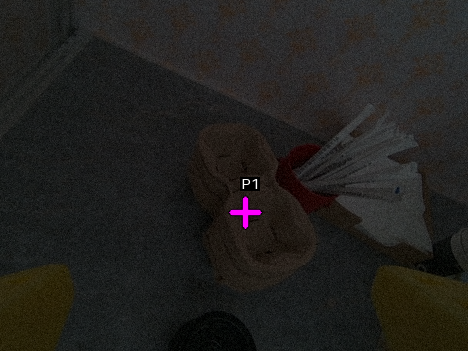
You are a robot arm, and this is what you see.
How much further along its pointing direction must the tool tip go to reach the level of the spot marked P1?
25.8 centimetres.
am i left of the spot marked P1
Yes.
